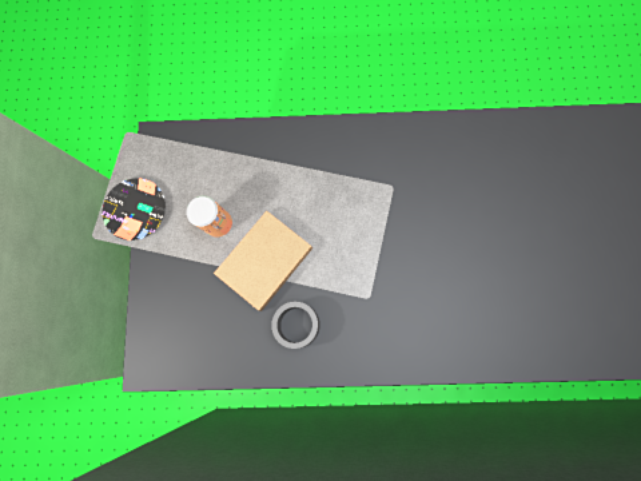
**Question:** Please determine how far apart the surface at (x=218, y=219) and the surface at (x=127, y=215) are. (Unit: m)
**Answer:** 0.26

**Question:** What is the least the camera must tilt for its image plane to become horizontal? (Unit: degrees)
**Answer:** 12

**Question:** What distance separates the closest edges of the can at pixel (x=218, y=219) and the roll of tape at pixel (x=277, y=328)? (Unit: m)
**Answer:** 0.22

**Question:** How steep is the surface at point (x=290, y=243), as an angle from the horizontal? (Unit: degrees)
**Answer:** 0

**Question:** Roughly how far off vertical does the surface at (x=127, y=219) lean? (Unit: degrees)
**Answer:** 90

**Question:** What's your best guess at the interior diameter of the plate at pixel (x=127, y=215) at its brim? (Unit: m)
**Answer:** 0.14

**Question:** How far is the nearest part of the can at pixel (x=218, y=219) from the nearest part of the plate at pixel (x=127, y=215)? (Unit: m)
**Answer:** 0.09

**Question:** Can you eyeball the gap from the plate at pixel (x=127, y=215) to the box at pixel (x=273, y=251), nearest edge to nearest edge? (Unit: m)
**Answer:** 0.18

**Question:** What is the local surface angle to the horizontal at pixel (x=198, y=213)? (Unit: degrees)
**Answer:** 0

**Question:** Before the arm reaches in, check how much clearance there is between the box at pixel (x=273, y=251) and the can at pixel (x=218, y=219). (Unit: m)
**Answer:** 0.04

